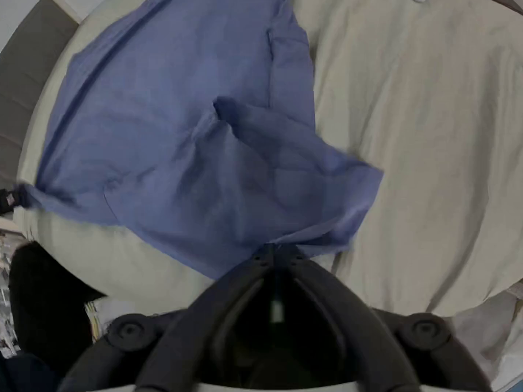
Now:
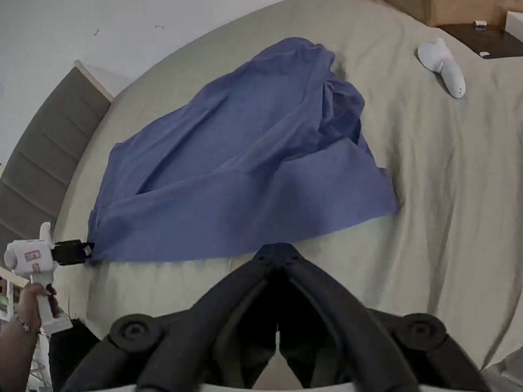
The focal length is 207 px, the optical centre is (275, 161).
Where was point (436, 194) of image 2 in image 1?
[370, 64]
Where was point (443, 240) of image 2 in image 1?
[373, 112]
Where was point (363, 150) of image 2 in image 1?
[289, 16]
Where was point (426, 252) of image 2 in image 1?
[349, 121]
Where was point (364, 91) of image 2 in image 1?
out of view
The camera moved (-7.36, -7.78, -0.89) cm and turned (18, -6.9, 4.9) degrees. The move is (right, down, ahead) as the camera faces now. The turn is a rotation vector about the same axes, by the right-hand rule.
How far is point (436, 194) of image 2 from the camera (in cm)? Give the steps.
In image 1: (370, 64)
Lens distortion: too large to triangulate
Depth ~ 17.6 cm
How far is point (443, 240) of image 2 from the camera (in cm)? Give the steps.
In image 1: (373, 112)
Lens distortion: too large to triangulate
Depth ~ 15.1 cm
